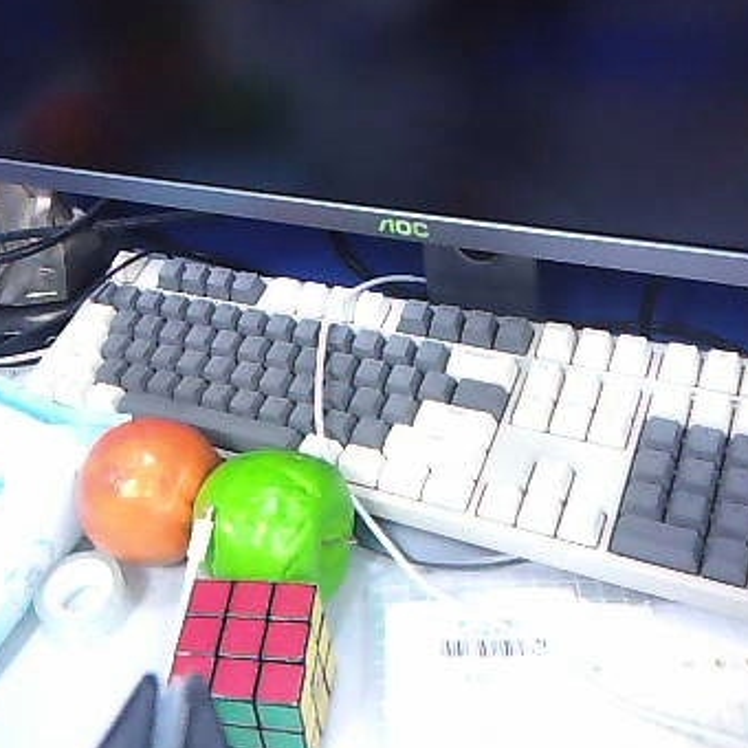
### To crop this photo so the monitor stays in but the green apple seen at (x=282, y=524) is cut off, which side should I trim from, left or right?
Left

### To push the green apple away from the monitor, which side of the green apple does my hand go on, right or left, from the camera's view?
Right

